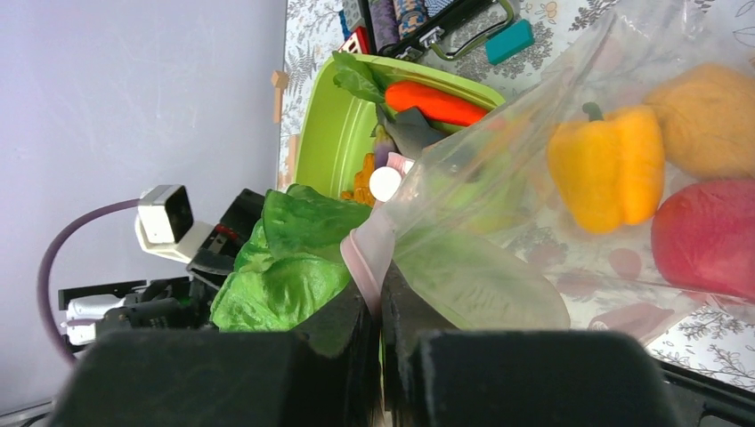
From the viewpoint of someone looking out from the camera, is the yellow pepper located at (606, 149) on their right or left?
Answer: right
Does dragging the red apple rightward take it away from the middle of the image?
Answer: yes
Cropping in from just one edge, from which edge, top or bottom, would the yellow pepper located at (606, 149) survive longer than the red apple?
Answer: bottom
